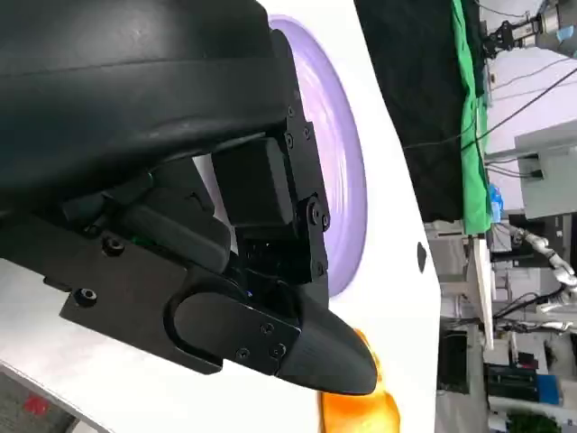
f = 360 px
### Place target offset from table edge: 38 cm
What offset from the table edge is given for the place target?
38 cm

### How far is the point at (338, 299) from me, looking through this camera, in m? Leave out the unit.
0.319

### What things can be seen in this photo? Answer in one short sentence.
A black gripper, a purple plate, an orange object, a white table, black and green cloth, and some robot equipment in the background are in view.

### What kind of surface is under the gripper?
A white tabletop

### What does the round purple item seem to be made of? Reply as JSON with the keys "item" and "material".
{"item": "round purple item", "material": "plastic"}

